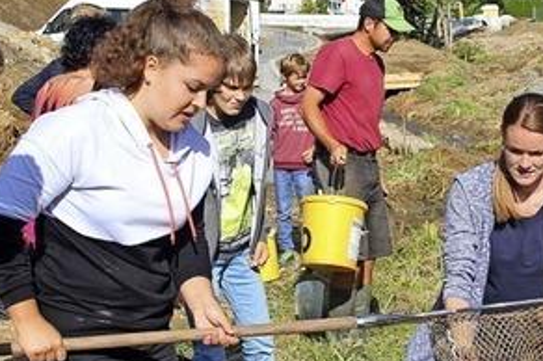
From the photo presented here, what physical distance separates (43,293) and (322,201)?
11.3ft

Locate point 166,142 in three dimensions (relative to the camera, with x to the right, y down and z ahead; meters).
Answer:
(-0.28, -0.10, 3.67)

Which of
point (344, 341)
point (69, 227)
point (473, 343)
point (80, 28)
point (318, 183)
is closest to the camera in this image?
point (69, 227)

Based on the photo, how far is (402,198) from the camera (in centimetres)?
1410

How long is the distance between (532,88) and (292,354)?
21.6m

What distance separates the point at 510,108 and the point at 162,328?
1274 millimetres

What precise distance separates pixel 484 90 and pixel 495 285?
24315 mm

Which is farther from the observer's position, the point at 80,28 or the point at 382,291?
the point at 382,291

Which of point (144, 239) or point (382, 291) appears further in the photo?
point (382, 291)

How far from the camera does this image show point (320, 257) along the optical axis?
23.0ft

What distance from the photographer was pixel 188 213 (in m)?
3.68

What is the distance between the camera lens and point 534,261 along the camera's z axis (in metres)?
4.34

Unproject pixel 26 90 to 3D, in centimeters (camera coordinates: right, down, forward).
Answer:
(-102, -37, 587)

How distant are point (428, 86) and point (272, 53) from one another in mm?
7783

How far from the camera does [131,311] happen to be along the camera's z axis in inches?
143

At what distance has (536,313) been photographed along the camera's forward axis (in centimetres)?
413

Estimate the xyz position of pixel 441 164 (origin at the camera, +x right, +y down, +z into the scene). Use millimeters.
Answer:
(1949, -183, 15812)

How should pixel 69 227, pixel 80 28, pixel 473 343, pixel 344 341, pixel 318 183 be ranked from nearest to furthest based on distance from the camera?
1. pixel 69 227
2. pixel 473 343
3. pixel 80 28
4. pixel 344 341
5. pixel 318 183

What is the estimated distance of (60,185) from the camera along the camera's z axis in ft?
11.4

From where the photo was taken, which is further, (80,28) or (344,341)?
(344,341)

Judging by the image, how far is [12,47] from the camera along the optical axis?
2674cm

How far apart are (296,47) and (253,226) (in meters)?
30.8

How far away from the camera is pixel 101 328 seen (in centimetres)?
359
